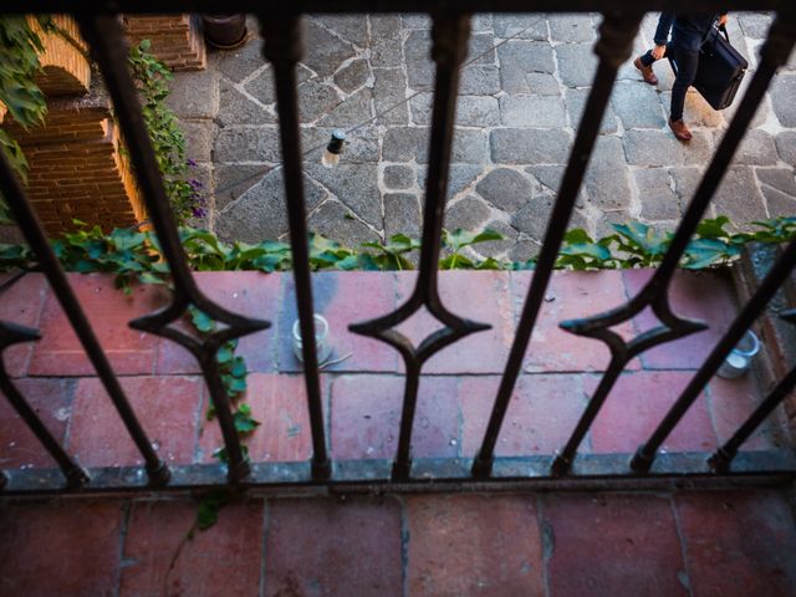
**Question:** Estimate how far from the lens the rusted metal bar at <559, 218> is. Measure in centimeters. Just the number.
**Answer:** 223.4

